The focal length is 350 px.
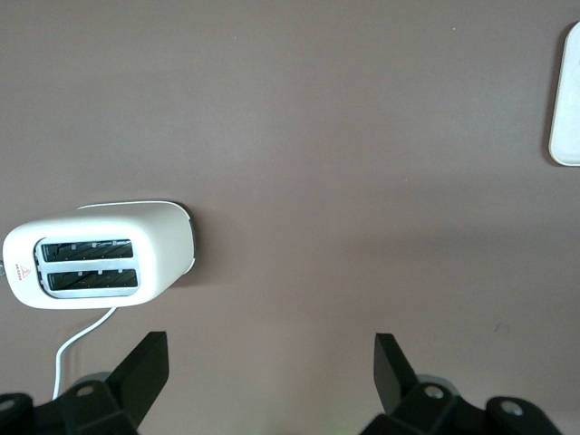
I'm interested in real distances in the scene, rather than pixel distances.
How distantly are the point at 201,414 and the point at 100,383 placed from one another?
0.671 meters

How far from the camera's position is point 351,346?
64.0cm

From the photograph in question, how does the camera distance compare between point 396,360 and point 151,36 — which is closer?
point 396,360

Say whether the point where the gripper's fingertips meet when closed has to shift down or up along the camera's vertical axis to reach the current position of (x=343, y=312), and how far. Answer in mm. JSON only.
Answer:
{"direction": "down", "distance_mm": 100}

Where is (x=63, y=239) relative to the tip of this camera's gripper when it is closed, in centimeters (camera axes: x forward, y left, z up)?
(31.2, 30.2, 3.7)

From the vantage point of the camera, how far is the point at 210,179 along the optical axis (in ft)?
1.968

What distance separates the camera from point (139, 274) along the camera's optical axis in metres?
0.476

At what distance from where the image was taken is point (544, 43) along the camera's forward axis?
536 millimetres

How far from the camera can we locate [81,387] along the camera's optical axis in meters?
0.106

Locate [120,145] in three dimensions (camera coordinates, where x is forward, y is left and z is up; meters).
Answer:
(0.597, 0.294, 0.130)

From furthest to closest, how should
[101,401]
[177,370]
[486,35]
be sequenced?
[177,370], [486,35], [101,401]

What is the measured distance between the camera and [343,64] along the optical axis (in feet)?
1.823

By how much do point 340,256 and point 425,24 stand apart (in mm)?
393

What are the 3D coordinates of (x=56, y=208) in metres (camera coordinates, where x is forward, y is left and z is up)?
(0.623, 0.423, 0.022)

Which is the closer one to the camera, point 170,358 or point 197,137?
point 197,137

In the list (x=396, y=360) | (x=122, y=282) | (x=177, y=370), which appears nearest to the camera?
(x=396, y=360)

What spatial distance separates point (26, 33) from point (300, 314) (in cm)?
65.8

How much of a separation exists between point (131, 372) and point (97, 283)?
469mm

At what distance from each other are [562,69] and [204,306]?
2.304ft

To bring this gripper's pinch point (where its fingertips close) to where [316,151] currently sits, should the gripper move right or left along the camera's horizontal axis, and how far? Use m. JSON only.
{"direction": "right", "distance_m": 0.050}

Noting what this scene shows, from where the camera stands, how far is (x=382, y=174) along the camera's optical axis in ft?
1.913

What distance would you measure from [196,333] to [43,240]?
0.983ft

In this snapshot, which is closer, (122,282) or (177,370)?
(122,282)

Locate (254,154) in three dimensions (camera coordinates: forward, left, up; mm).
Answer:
(588, 65, 112)

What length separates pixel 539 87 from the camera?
21.52 inches

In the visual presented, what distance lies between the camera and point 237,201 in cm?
60.4

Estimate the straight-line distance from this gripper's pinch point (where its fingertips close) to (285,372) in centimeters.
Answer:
53.9
